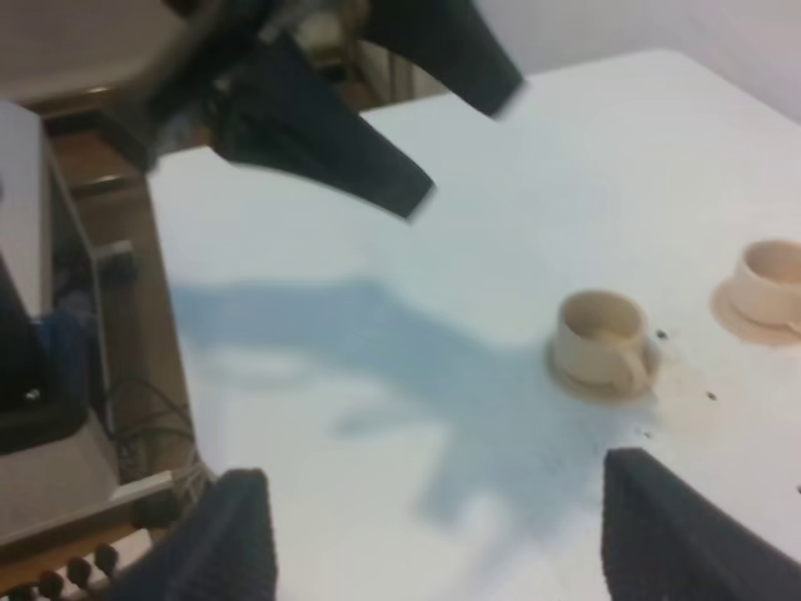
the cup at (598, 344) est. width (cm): 5.5
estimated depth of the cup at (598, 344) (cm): 45.9
